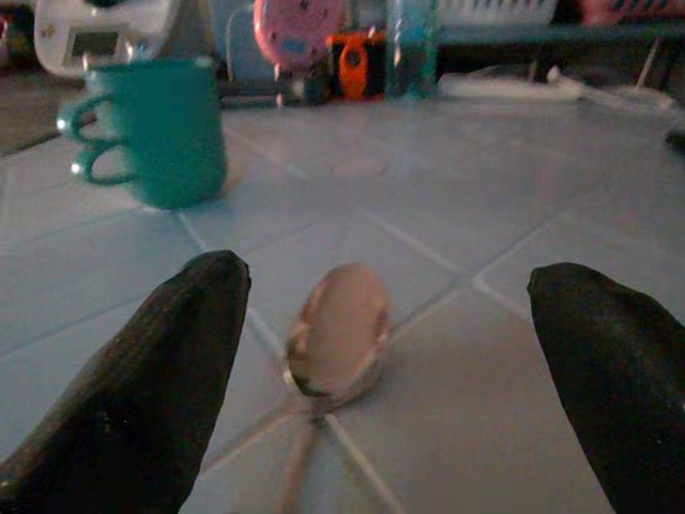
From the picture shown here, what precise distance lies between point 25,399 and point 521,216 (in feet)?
0.870

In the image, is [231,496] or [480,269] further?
[480,269]

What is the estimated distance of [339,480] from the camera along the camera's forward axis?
0.124m

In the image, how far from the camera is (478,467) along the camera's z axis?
12.4cm

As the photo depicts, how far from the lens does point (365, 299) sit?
7.33 inches

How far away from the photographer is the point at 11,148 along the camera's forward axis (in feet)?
1.322

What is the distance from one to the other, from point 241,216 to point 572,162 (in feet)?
0.908

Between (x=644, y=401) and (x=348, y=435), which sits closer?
(x=644, y=401)

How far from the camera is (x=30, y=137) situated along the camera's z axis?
1.423 ft

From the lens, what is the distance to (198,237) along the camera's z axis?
250 millimetres

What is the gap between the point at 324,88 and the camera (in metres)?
0.579

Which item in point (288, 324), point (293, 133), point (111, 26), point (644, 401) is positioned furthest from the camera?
point (111, 26)

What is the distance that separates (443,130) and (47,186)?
351 millimetres

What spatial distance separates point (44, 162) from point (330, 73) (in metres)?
0.373

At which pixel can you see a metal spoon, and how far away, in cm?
(335,333), 16.8 cm

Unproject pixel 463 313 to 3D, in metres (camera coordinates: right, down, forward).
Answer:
(0.054, 0.027, 0.189)

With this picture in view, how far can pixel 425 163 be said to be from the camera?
0.353 m

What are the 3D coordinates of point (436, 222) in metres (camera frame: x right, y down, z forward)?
(0.058, -0.018, 0.263)
